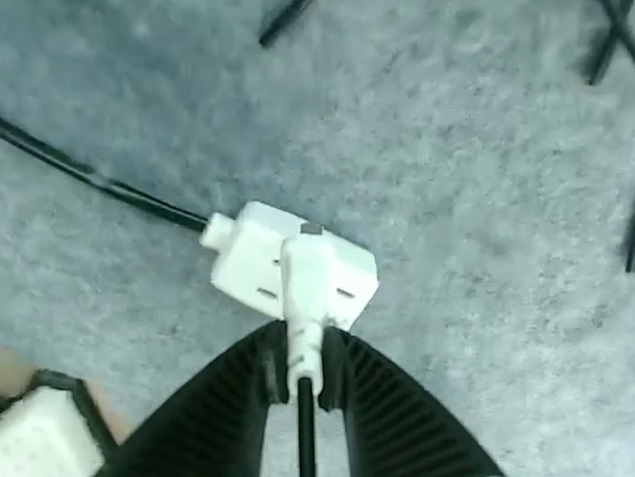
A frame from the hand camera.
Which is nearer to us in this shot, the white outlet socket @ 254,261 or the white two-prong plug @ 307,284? white two-prong plug
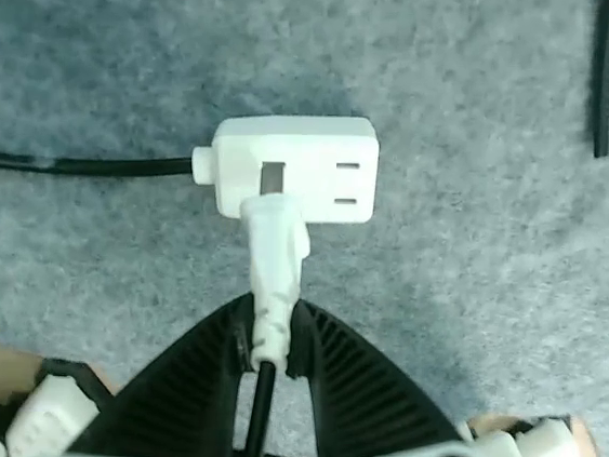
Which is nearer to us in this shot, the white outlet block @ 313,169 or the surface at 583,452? white outlet block @ 313,169
